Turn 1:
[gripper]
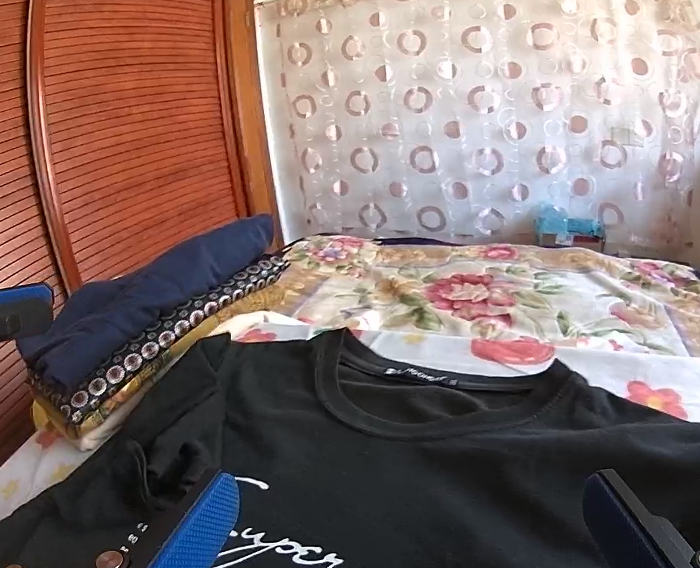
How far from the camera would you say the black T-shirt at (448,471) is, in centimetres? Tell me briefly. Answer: Roughly 24.4cm from the viewpoint.
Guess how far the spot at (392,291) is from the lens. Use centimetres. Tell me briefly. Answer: About 117.1cm.
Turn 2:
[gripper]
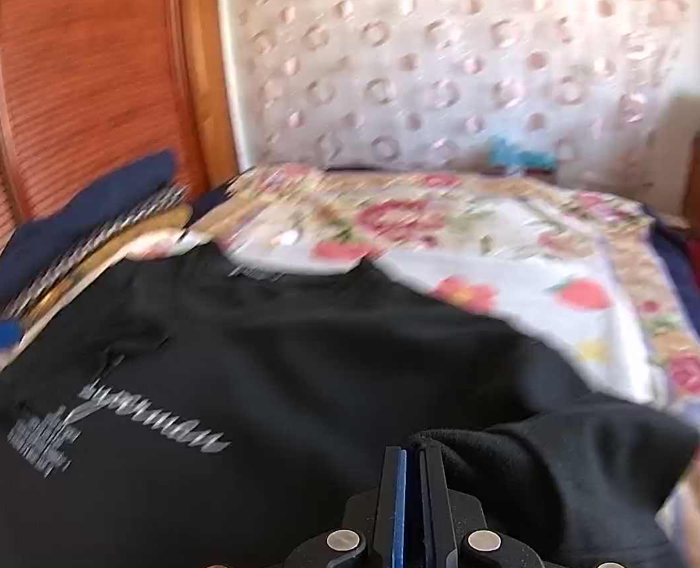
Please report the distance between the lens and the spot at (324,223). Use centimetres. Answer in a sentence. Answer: That's 116.7cm.
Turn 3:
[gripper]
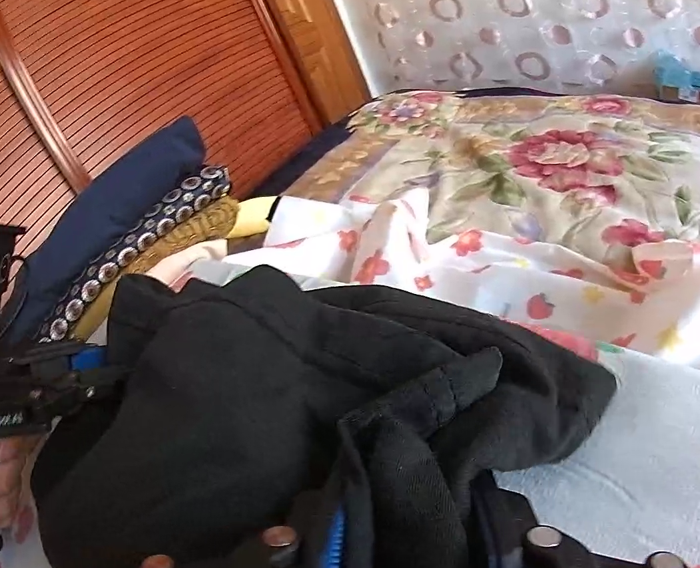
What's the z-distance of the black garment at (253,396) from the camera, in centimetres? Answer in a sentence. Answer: I'd say 13.5cm.
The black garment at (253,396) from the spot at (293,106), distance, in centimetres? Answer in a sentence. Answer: They're about 122.0cm apart.
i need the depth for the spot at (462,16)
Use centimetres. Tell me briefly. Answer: Around 155.5cm.
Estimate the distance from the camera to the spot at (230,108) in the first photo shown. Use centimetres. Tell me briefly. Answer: Close to 132.5cm.
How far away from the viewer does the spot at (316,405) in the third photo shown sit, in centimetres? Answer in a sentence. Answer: The spot at (316,405) in the third photo shown sits about 13.5cm away.
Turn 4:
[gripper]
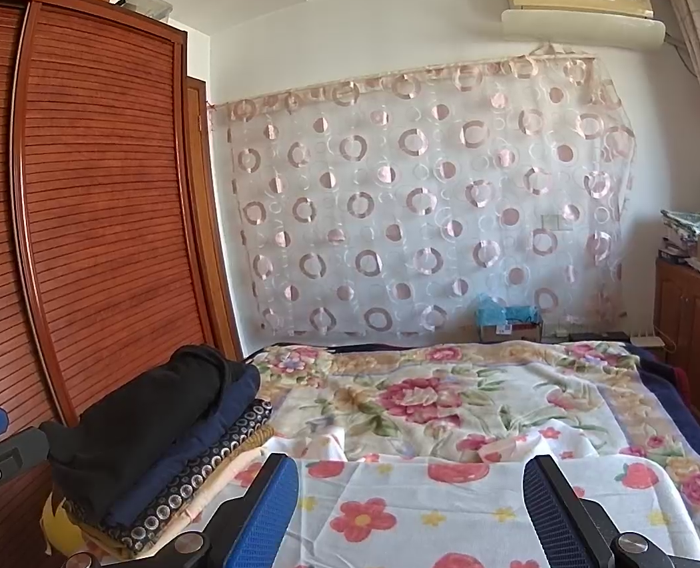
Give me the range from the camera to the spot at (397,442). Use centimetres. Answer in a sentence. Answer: The spot at (397,442) sits about 91.9cm away.
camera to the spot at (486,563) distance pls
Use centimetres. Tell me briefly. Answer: Roughly 26.9cm from the viewpoint.
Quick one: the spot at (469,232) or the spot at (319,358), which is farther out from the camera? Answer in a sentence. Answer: The spot at (469,232) is farther.
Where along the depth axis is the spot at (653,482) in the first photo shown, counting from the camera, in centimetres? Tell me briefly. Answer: Maybe 19.2cm.
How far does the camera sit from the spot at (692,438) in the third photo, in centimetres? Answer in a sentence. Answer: It's about 8.8cm away.
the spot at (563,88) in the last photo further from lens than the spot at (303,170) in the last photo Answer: no
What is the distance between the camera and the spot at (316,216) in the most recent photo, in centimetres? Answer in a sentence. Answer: Its depth is about 229.8cm.
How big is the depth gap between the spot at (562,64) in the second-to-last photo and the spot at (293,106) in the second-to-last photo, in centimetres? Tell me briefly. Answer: Around 24.0cm deeper.
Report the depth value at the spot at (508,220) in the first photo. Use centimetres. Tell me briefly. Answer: 197.3cm from the camera.
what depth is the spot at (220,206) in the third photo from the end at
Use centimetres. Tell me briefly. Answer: Looks like 130.4cm.
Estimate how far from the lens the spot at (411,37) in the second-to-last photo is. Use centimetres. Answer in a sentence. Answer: Its depth is about 179.1cm.
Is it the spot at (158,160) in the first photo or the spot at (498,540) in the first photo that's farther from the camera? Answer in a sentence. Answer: That would be the spot at (158,160) in the first photo.
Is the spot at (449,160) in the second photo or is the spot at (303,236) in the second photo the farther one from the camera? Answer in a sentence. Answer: That's the spot at (449,160) in the second photo.
